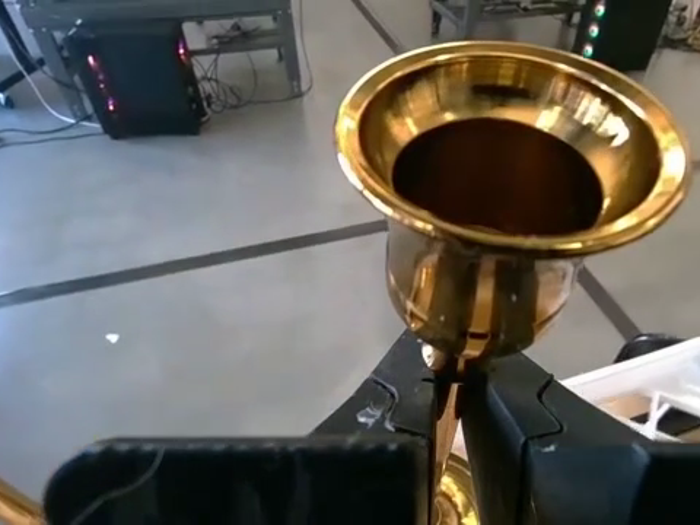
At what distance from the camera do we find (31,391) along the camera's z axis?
1.506 metres

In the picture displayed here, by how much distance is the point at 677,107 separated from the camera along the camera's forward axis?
256.3cm

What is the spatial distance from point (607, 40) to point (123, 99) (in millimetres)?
2798

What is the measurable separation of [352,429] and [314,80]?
3161mm

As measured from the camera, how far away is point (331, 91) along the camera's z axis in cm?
288.9

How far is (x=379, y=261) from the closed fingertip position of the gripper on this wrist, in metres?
1.701

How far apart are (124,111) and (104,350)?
1.452 m

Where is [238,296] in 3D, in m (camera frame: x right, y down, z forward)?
(-0.391, 0.122, 1.727)

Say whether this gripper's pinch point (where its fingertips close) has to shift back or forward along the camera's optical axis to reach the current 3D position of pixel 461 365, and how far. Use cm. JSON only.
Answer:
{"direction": "back", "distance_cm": 2.7}

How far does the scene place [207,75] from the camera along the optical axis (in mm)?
2803

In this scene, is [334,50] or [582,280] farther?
[334,50]

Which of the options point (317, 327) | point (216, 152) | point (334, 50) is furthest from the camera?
point (334, 50)

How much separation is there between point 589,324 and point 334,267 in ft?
3.046

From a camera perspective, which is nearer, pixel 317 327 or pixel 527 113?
pixel 527 113

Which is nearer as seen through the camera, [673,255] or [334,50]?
[673,255]

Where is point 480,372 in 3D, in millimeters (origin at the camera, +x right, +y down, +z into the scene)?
(22, 18, 77)

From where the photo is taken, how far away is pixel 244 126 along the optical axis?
2.615 meters

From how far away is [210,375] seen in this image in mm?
1502

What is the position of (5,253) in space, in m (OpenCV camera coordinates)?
(-1.325, -0.036, 1.960)

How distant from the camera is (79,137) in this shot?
2.593 m

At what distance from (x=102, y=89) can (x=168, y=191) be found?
71.0cm

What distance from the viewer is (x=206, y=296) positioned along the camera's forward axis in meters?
1.739

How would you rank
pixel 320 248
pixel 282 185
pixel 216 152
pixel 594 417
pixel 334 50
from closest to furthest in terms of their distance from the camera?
pixel 594 417 → pixel 320 248 → pixel 282 185 → pixel 216 152 → pixel 334 50

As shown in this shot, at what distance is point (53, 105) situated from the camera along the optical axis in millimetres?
2773

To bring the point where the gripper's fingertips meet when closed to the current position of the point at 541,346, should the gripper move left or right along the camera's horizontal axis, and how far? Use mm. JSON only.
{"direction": "right", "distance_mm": 595}

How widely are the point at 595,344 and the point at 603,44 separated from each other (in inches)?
88.71

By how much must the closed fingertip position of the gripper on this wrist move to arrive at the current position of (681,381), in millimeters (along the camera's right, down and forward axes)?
(161, 46, 132)
